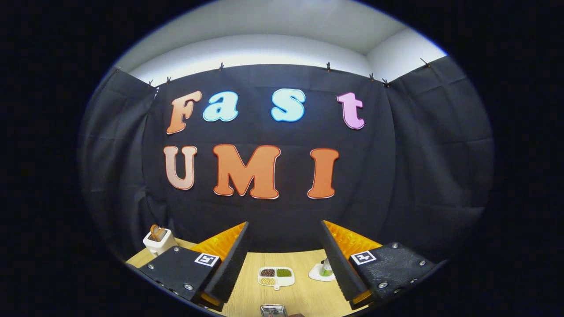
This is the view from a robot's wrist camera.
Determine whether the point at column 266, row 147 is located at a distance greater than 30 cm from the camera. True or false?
True.
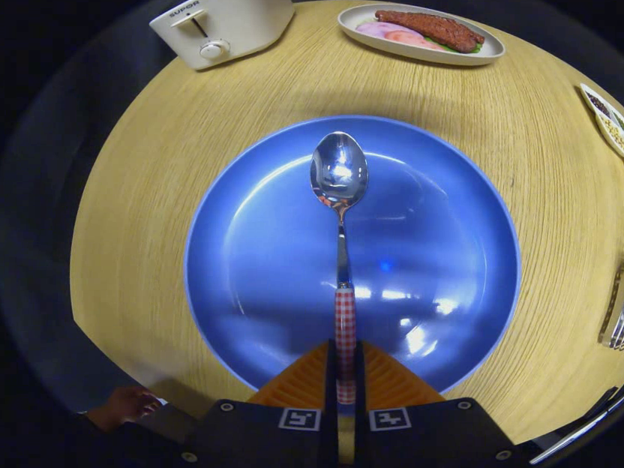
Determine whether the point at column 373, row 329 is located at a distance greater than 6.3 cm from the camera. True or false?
True.
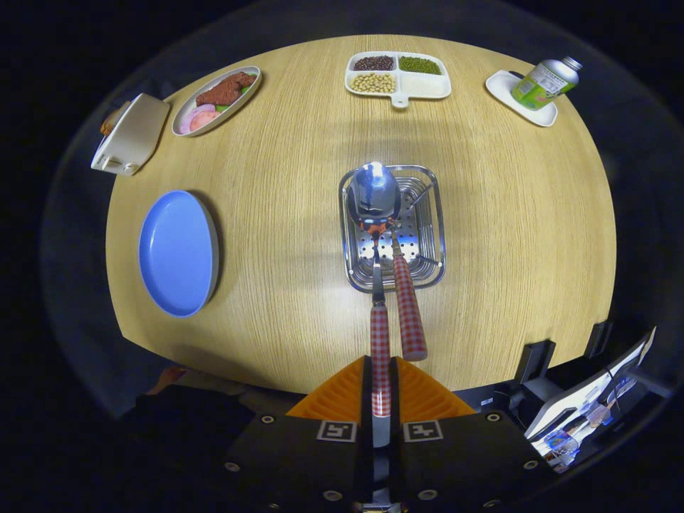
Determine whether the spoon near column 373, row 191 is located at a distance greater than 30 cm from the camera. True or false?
False.
